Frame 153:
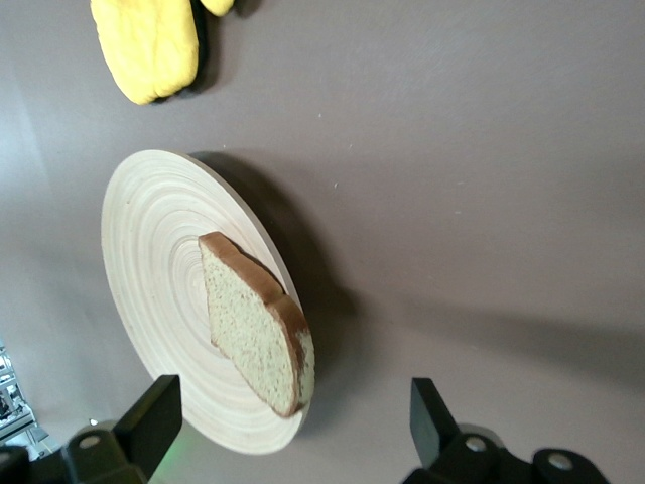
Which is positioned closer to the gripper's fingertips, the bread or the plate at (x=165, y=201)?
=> The bread.
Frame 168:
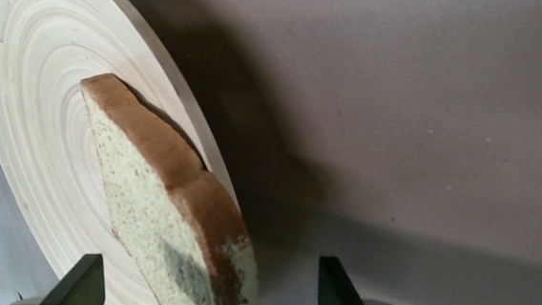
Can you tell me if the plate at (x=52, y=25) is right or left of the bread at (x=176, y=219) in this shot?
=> Left.
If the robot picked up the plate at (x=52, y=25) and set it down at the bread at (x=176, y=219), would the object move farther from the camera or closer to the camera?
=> Closer.
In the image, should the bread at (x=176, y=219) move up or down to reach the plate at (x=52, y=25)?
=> Up.
